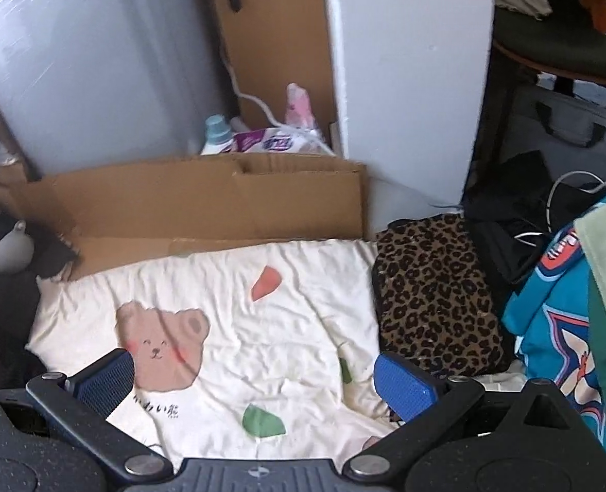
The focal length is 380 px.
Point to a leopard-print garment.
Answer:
[435, 296]

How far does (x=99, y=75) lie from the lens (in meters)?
0.63

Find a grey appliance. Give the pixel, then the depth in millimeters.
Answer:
(85,44), 578 millimeters

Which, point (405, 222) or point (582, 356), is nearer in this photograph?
point (582, 356)

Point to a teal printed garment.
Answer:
(558, 327)

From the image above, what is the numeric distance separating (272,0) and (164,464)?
93.0cm

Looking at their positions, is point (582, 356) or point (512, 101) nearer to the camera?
point (582, 356)

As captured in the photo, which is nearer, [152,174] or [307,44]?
[152,174]

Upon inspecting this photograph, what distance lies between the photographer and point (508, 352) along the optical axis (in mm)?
587

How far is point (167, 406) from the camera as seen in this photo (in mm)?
581

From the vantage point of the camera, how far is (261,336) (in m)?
0.67

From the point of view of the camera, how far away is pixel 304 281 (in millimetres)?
734

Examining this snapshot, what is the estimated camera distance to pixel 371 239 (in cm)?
81.0

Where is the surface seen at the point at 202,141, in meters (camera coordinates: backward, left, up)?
(-0.834, 0.224, 0.240)

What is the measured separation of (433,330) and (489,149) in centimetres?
46.2

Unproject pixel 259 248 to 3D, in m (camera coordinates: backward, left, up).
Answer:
(-0.801, 0.090, -0.005)

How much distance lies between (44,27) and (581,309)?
1.01m

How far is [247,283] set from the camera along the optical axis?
0.75 meters

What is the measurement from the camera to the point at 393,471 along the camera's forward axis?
5.6cm

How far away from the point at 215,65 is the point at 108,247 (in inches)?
21.20
